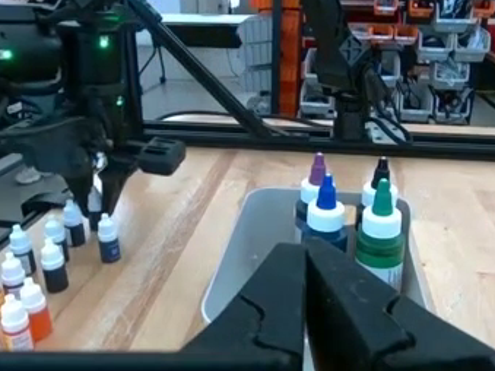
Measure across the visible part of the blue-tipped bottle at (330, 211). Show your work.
Physical size: about 2.6 cm
Opposite edges: (308, 207), (344, 214)
Apparent size = sqrt((344 - 308)^2 + (214 - 207)^2) = 37 px
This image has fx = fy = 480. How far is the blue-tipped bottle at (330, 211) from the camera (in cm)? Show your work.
Distance from the camera = focal length * physical size / apparent size = 480 * 2.6 / 37 = 33.7 cm
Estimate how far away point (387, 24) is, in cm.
222.8
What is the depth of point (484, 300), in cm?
40.4
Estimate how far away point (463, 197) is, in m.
0.591
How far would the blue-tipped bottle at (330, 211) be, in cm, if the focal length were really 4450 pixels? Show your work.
Distance from the camera = focal length * physical size / apparent size = 4450 * 2.6 / 37 = 312.7 cm
